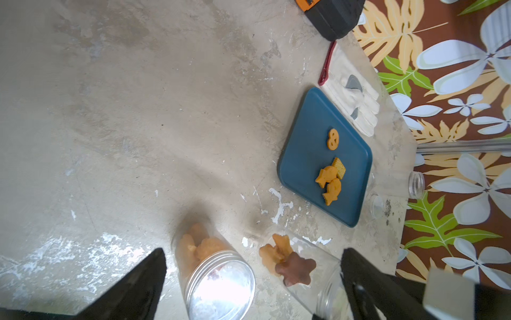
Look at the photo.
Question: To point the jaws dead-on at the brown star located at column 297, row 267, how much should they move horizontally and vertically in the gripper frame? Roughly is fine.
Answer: Right by 6 centimeters, then down by 13 centimeters

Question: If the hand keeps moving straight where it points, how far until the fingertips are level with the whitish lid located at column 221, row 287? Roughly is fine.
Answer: 3 centimeters

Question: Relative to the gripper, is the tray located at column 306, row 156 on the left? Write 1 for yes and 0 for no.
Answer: 0

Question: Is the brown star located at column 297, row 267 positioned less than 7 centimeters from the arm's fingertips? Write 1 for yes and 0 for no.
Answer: 0

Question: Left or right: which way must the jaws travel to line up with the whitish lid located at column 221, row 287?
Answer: Left

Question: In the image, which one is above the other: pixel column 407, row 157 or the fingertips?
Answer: Pixel column 407, row 157

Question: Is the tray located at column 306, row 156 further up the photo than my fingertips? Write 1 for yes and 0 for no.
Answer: 1

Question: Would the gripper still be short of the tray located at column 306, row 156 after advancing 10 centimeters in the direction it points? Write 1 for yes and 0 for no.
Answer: 1

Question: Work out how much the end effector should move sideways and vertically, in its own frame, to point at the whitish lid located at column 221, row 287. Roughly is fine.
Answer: Left by 3 centimeters, then down by 8 centimeters

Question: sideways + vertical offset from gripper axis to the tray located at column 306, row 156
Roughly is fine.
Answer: Right by 11 centimeters, then down by 8 centimeters

